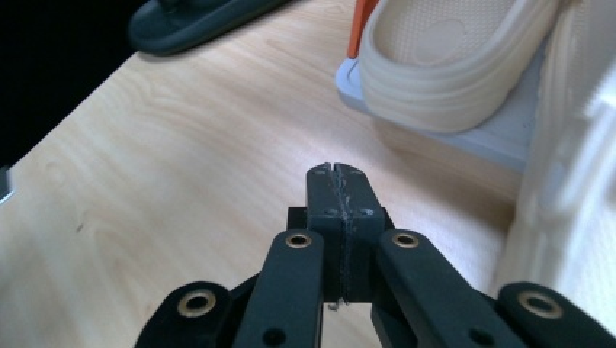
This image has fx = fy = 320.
Is the camera closer to the surface at column 385, row 276 than to the surface at column 478, row 166?

Yes

Compare the depth of the black slipper at column 189, row 22 and the surface at column 201, row 208; which is closer to the camera?

The surface at column 201, row 208 is the nearer one.

Depth to the cream slipper at column 449, row 65, please. In cm, please.

Approximately 14.5 centimetres.

I want the one farther from the camera, the surface at column 403, row 316 or the surface at column 95, row 80.

The surface at column 95, row 80 sits farther back.

Depth reading at the surface at column 76, row 181? In cm, please.

About 28.9 centimetres from the camera.

depth from camera for the surface at column 484, row 258
In cm, please.

16.0 centimetres, roughly.

Distance of the black slipper at column 189, row 22 relative to the cream slipper at column 449, row 65? In cm, please.

Close to 28.1 centimetres.

Can you measure the surface at column 95, row 80 to the surface at column 478, row 166? In cm, please.

It comes to 43.1 centimetres.

